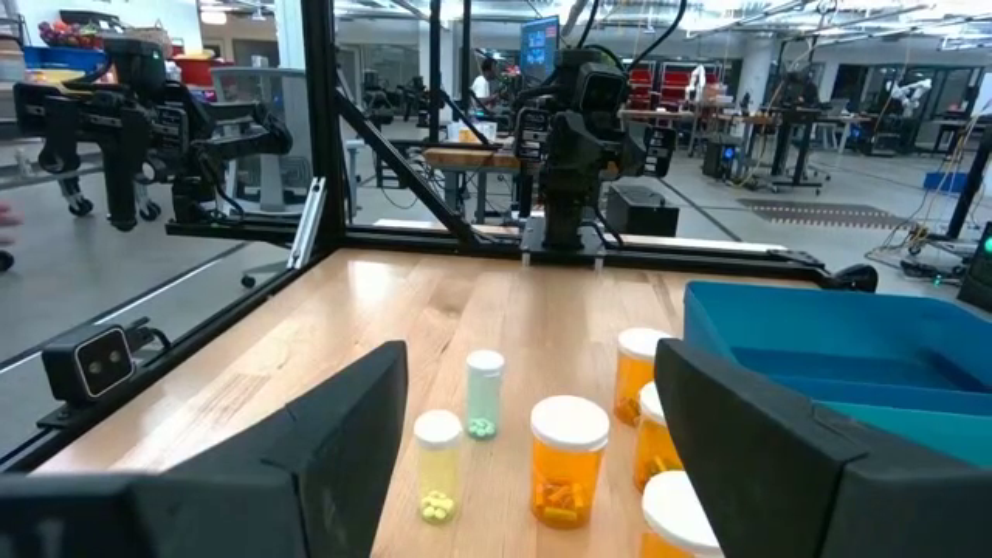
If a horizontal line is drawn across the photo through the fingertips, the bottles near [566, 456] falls below it.
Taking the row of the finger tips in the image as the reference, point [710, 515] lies below it.
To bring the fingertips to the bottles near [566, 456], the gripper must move 3 centimeters to the right, 13 centimeters down and 12 centimeters forward.
